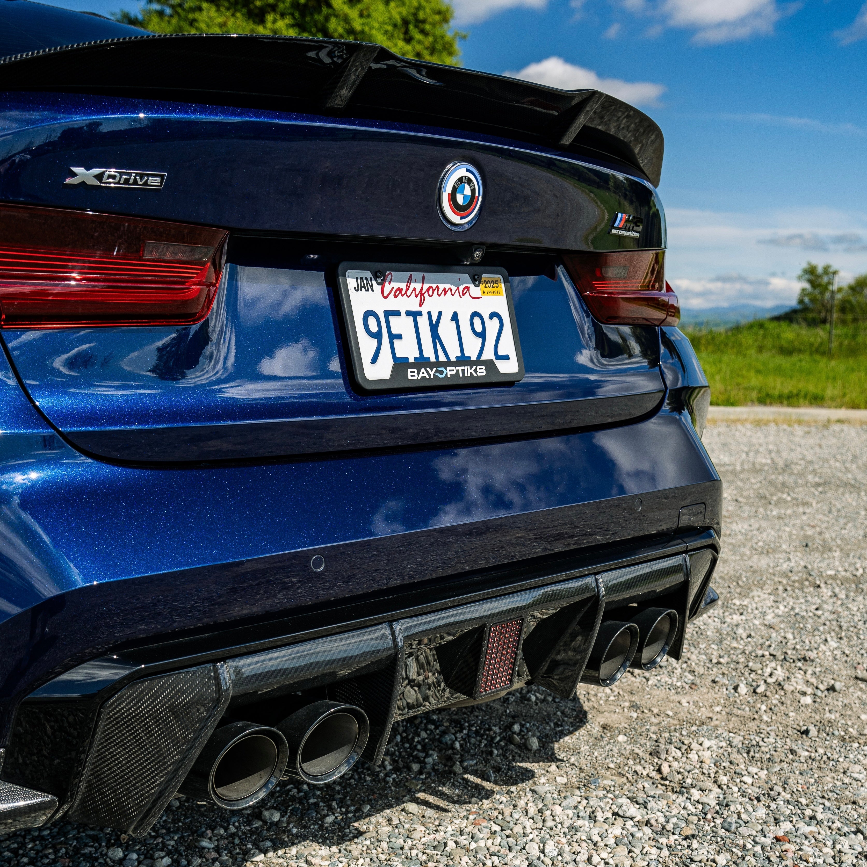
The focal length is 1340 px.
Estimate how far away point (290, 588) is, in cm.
181.5
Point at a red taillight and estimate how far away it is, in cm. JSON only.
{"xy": [625, 287], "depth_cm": 231.6}
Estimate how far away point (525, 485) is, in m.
2.066
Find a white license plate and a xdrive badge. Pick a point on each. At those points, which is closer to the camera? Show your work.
White license plate: at (430, 326), depth ≈ 203.1 cm
Xdrive badge: at (116, 178), depth ≈ 170.8 cm
Compare the depths: 170.8 < 203.1
Closer: xdrive badge
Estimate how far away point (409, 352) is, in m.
1.991
